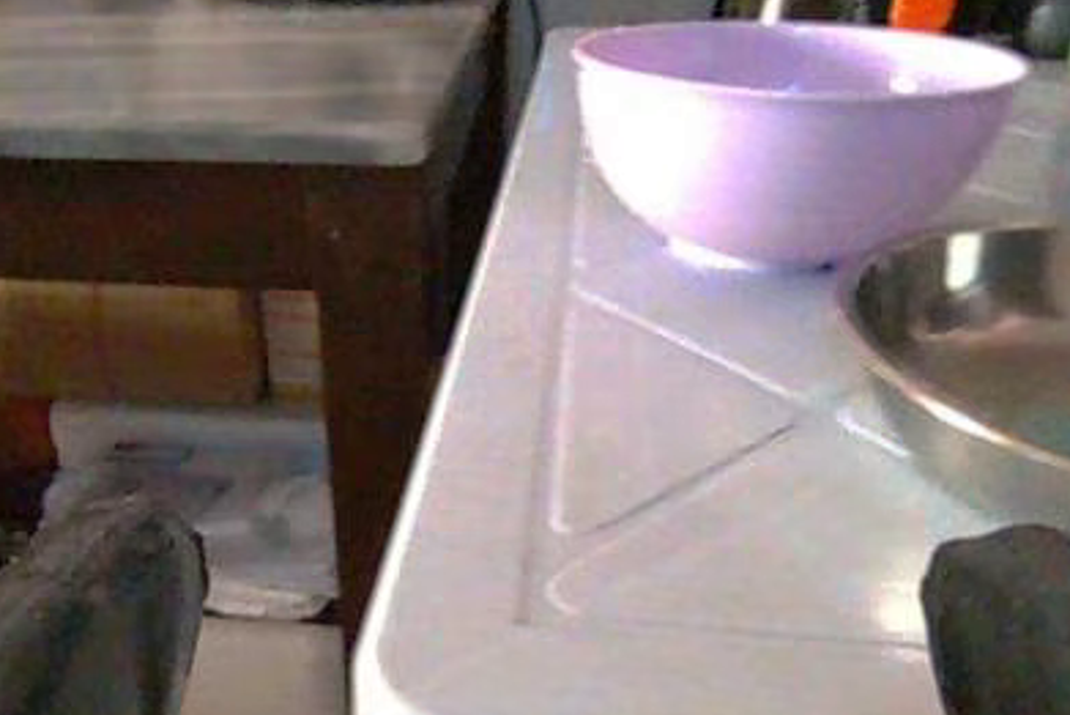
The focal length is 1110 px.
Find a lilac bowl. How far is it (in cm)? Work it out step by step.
Pixel: (781, 146)
Edge pixels: (589, 143), (989, 143)
Size in pixels = 989 - 589 = 400 px
Physical size: about 12.2 cm
Distance = focal length * physical size / size in pixels = 1110 * 12.2 / 400 = 33.9 cm
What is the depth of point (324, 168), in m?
0.55
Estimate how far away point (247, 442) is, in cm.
112.5
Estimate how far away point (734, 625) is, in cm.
20.0
